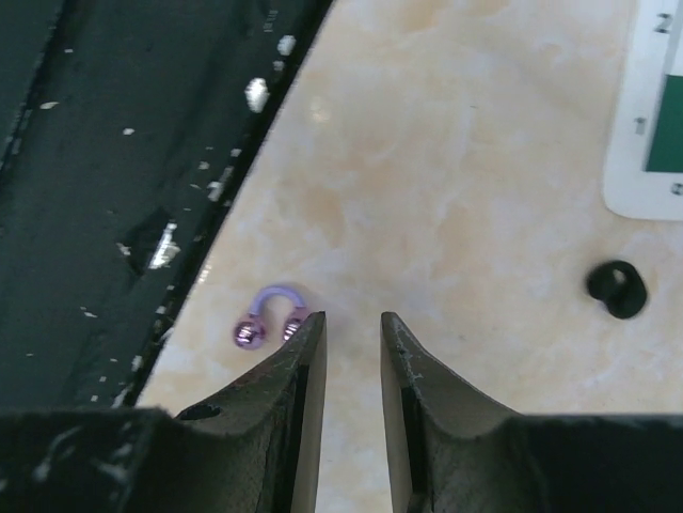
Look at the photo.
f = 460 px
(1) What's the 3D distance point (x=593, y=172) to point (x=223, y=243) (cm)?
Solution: 14.8 cm
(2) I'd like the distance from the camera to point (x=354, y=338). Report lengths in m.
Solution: 0.187 m
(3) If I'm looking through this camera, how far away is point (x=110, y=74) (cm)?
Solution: 14.5 cm
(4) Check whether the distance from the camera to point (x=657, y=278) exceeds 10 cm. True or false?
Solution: true
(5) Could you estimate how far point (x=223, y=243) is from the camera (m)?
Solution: 0.168 m
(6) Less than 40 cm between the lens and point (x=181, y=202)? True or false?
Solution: true
